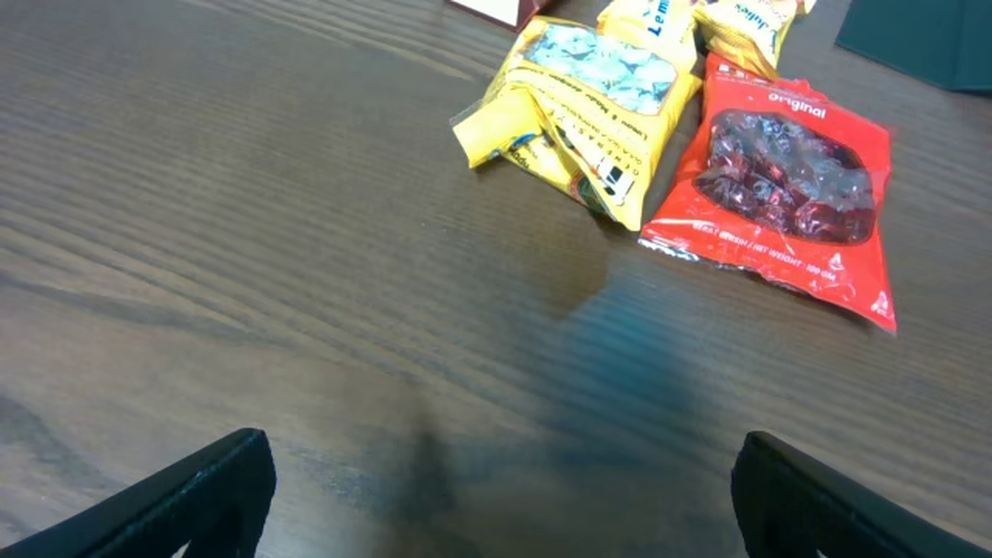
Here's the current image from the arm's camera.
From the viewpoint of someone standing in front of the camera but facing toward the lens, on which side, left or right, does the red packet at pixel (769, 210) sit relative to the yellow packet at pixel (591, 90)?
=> left
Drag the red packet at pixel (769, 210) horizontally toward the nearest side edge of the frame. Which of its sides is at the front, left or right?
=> right
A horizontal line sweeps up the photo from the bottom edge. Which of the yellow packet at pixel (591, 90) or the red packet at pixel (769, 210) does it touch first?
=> the red packet
